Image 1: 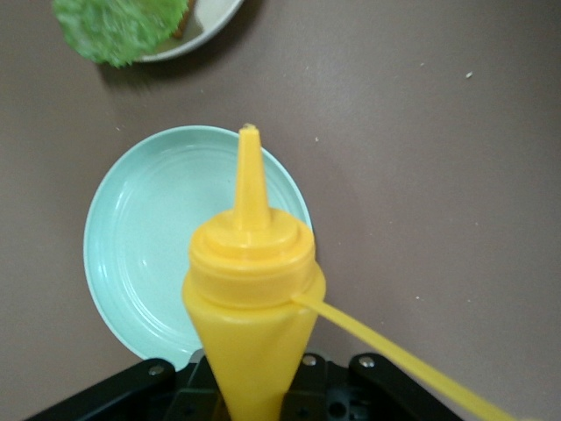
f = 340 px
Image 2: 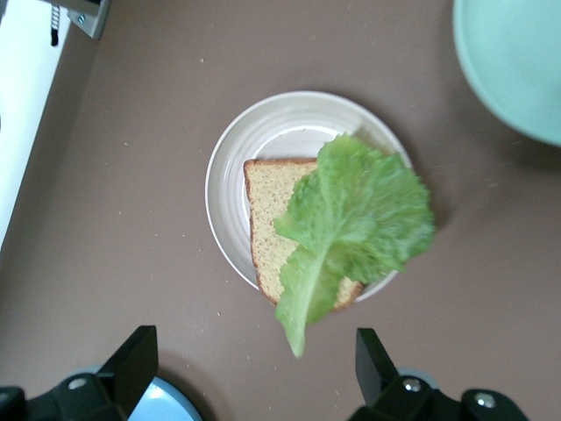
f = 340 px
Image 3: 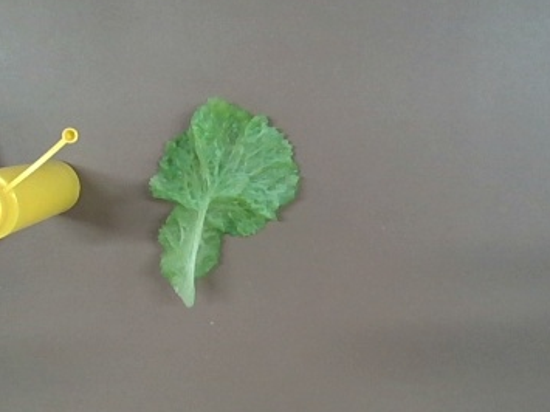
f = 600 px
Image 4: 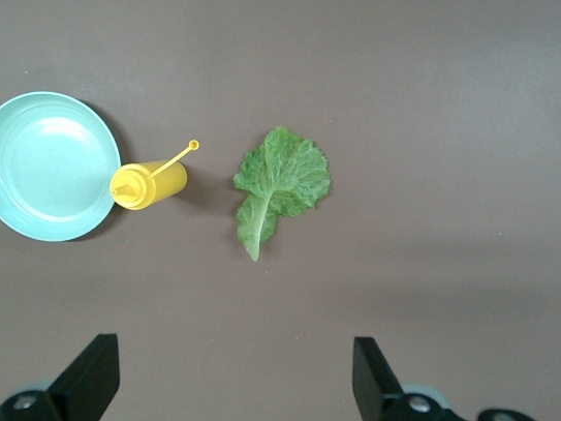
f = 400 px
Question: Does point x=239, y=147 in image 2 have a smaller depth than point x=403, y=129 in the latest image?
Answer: Yes.

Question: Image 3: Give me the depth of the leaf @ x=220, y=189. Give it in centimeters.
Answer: 50.9 centimetres.

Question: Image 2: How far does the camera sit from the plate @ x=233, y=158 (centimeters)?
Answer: 33.1 centimetres.

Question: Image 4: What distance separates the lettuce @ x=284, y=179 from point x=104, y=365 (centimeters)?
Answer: 40.5 centimetres.

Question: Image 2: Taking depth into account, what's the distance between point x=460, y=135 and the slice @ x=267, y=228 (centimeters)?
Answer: 18.0 centimetres.

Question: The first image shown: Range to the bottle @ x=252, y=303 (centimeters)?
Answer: 9.0 centimetres.

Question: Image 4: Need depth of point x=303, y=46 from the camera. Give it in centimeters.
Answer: 51.5 centimetres.

